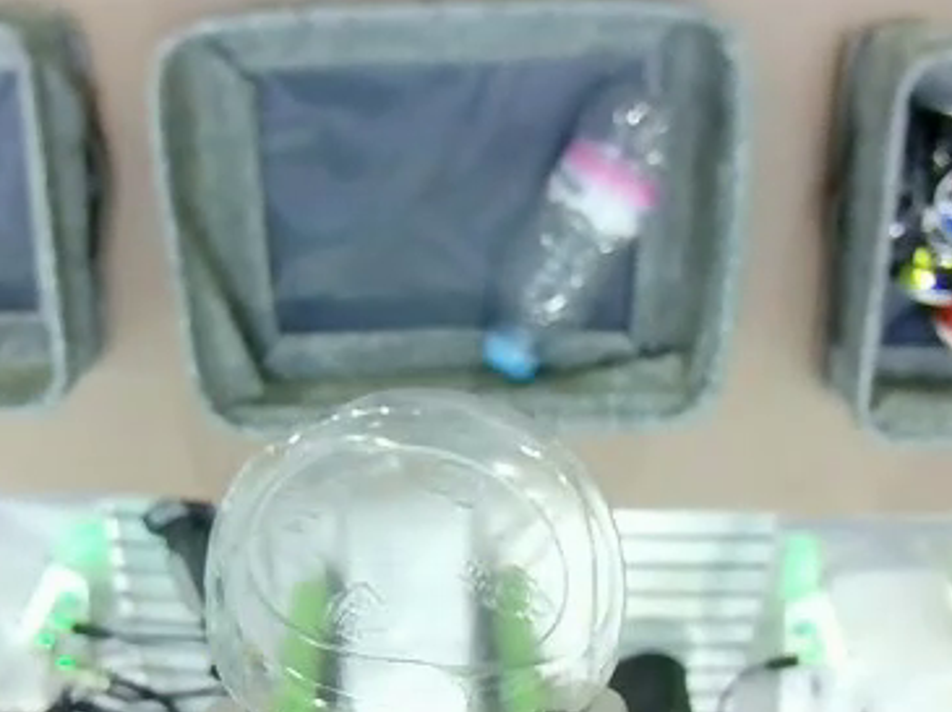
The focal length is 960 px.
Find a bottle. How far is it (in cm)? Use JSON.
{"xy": [609, 176], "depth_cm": 45.8}
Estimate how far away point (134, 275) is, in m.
0.569
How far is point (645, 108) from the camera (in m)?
0.463
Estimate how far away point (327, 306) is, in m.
0.559
